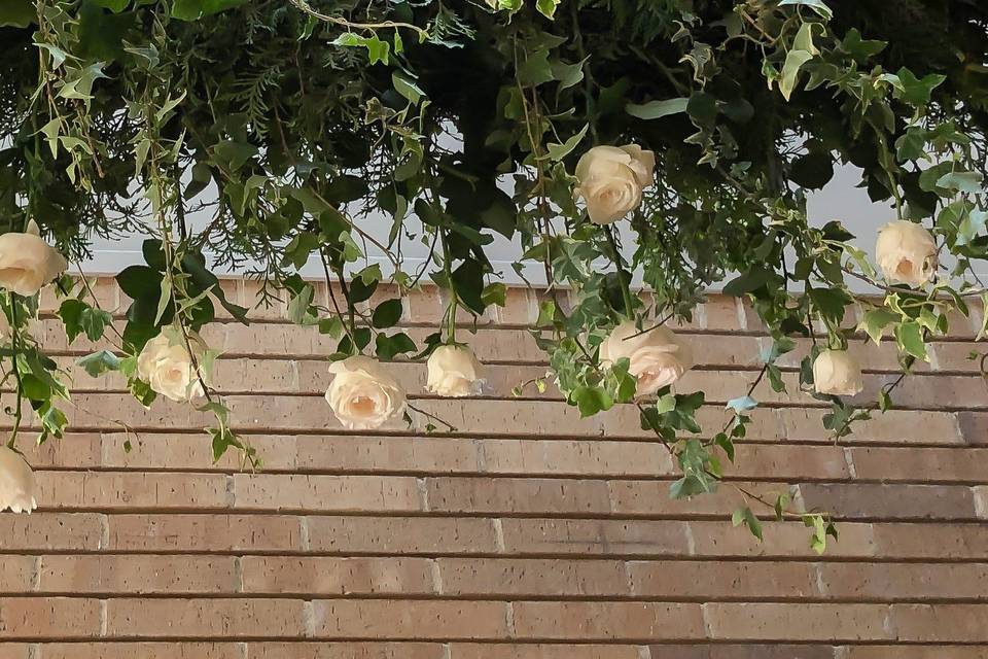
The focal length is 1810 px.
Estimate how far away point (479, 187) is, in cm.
144.7
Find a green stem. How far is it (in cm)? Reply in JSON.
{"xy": [15, 373], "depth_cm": 155.0}
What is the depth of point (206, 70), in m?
1.45
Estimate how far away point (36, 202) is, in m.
1.49
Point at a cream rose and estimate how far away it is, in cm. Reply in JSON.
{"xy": [647, 355], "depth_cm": 146.8}
